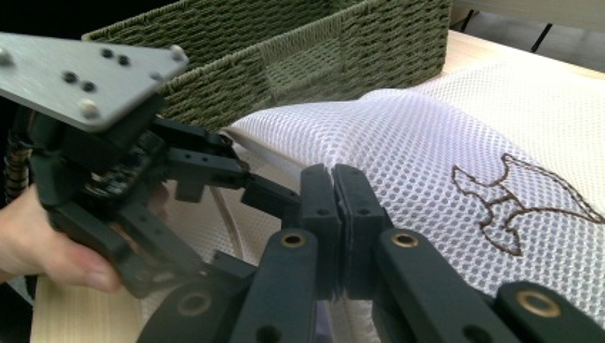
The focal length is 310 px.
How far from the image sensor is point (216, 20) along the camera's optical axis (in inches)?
18.21

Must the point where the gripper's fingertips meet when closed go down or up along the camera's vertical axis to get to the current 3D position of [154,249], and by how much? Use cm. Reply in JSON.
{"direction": "down", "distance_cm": 2.7}

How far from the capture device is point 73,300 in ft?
0.864

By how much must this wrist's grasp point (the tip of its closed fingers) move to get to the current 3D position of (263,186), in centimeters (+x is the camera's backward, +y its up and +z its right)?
(-8.8, -0.1, -3.4)

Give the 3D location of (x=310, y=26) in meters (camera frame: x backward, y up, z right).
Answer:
(-0.275, 0.130, 0.008)

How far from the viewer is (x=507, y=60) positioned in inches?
14.21

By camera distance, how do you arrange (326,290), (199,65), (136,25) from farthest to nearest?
(199,65) → (136,25) → (326,290)

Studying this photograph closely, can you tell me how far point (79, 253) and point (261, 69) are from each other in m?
0.197

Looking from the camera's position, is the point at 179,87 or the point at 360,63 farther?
the point at 360,63

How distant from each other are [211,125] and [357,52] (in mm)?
162

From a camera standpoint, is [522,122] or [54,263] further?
[522,122]

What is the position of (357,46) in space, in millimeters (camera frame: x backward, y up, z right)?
(-309, 126, 56)

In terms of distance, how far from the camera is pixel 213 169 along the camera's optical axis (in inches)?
7.24

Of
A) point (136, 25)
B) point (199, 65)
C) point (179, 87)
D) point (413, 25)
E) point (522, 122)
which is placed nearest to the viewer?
point (179, 87)

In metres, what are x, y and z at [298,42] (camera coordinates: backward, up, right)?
(-0.276, 0.116, -0.002)

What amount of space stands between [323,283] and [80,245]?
0.128m

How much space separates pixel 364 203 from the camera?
8.3cm

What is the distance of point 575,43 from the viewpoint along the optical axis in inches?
55.51

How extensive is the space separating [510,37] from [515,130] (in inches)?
64.74

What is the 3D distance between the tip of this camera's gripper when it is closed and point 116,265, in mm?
100

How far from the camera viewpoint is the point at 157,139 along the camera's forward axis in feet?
0.554

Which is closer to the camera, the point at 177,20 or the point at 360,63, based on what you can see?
the point at 360,63

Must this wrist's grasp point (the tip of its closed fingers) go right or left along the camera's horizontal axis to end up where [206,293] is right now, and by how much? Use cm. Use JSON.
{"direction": "left", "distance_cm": 2.7}

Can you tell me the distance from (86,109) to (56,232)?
8.2cm

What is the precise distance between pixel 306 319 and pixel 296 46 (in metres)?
0.266

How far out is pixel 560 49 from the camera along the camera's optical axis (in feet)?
4.627

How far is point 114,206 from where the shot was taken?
0.478 ft
